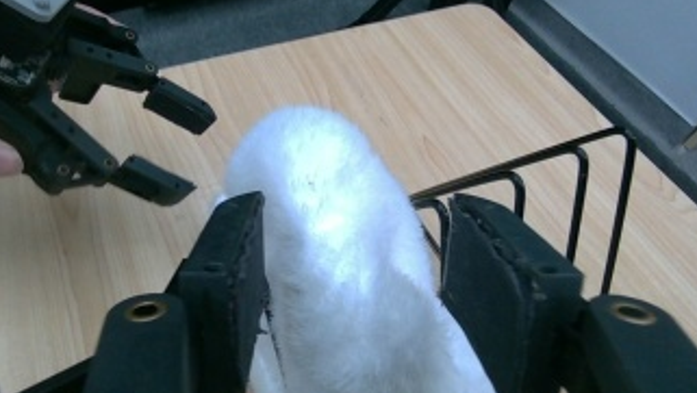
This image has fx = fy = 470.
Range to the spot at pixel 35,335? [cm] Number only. 28.0
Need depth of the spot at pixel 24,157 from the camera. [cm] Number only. 20.3
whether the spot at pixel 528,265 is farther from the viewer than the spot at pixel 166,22 No.
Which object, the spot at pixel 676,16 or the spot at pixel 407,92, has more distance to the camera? spot at pixel 676,16
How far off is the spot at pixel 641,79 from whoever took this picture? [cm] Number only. 136.8
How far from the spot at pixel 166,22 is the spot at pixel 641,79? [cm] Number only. 139.4
